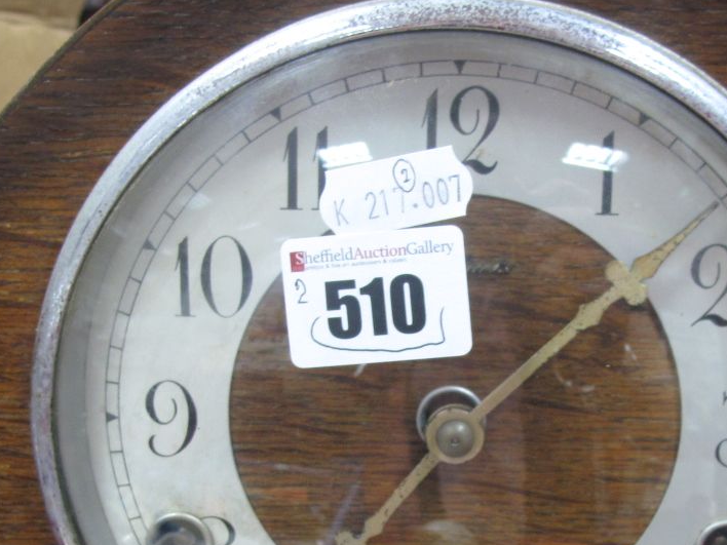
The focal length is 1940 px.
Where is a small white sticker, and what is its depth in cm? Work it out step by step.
Location: (377, 298)
Endpoints: (284, 304), (465, 289)
Size in pixels = √((465 - 284)² + (304 - 289)²) = 182 px
Actual size ≈ 3.9 cm
Distance from the camera = focal length · actual size / size in pixels = 1940 · 3.9 / 182 = 41.6 cm
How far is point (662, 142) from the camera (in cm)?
40.5
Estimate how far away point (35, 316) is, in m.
0.416
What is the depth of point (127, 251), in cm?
41.2
